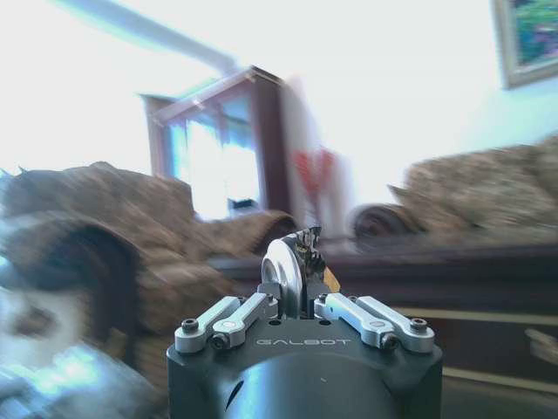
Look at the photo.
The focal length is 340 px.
### How far does point 507,80 sit from point 21,199? I need it in m.
2.8 m.

### Hey, which is nearer the camera, point 507,80 or point 21,199?
Point 21,199.

### Work out how far point 157,338 is from the camera's viewpoint. I need it in m.
1.1 m.

